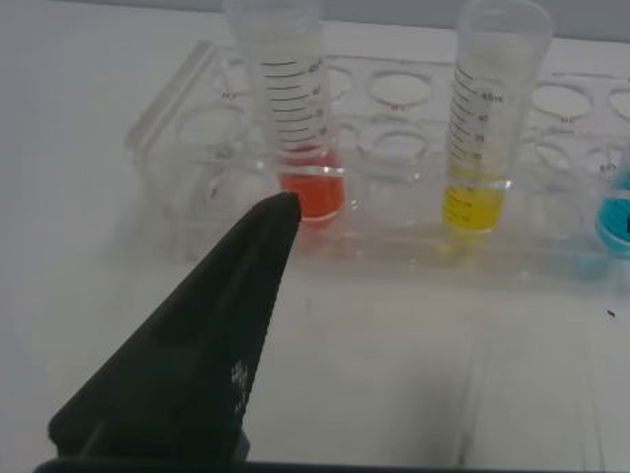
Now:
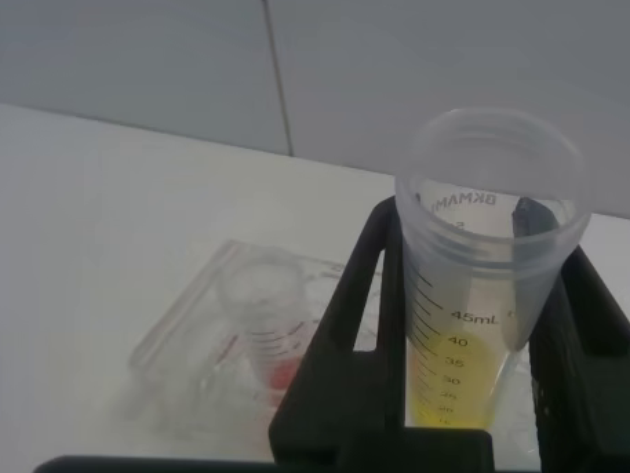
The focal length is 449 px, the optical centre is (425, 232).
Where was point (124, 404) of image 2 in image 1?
[122, 245]
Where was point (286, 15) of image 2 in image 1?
out of view
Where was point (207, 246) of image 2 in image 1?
[169, 102]
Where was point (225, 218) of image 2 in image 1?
[182, 76]
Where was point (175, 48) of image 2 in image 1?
out of view
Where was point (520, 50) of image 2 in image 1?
out of view
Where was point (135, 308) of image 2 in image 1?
[105, 163]
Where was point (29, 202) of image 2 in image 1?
out of view
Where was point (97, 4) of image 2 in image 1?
out of view
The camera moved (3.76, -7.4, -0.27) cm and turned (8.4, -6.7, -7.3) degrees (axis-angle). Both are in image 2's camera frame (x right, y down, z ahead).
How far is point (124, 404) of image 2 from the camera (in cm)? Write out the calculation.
Same point in image 1: (122, 245)
Lens distortion: small
Corrected for the turn = (122, 245) rotated by (-8.4, 6.7, 7.3) degrees = (188, 275)
Shift in y = 275 - 404 = -129 px
Pixels from centre = 275 - 232 = 43 px
Depth = (focal length * move down - pixels from centre * move ahead) / shift = (449 * (-7.4) - 43 * (-0.27)) / (-129) = (-3322.6 - (-11.61)) / (-129) = -3310.99 / (-129) = 25.7 cm
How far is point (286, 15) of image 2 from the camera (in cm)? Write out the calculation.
Same point in image 1: out of view, so can't triangulate
Estimated depth: about 34.6 cm
